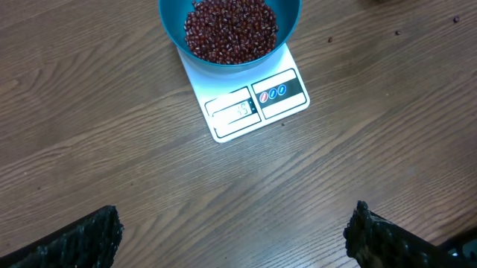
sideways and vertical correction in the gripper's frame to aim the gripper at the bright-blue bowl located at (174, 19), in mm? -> left by 83 mm, then up by 69 mm
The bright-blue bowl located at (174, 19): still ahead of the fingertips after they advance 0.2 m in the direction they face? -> yep
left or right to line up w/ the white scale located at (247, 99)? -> right
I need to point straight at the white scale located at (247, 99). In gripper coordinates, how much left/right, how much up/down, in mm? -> right by 13 mm, then down by 37 mm
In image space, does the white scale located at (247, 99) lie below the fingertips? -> nope
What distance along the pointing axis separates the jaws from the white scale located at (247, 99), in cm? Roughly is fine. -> 27 cm
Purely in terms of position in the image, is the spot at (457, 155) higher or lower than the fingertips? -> higher
